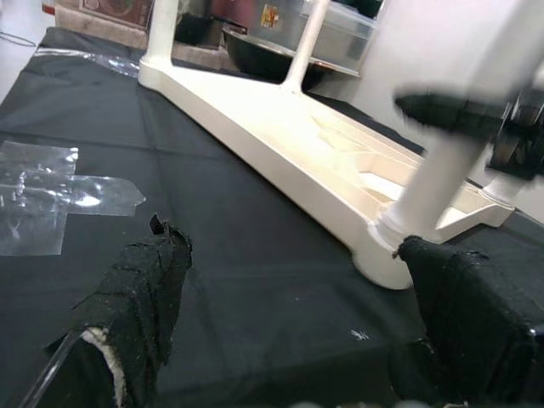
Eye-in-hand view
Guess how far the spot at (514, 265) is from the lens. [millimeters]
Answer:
about 424 millimeters
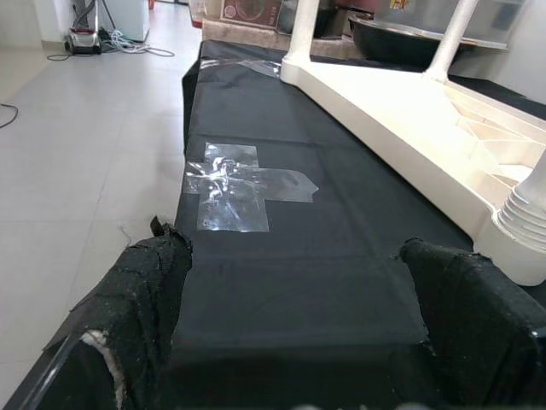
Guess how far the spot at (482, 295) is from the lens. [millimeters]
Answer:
about 72 millimeters
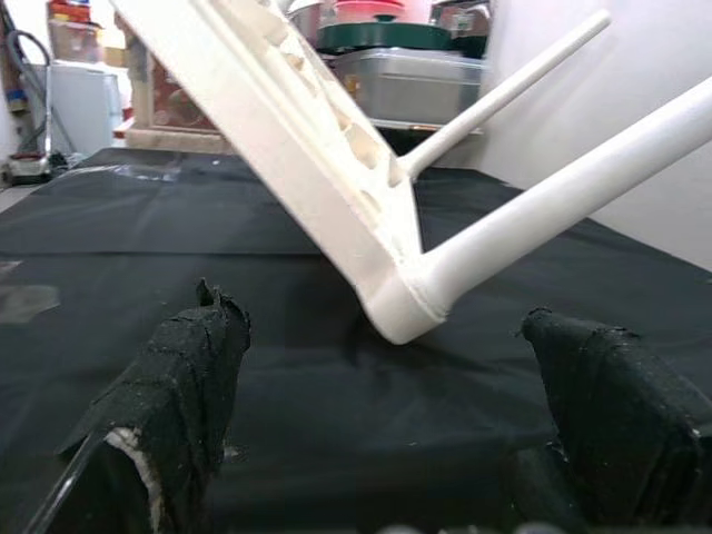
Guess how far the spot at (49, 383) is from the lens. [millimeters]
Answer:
about 250 millimeters
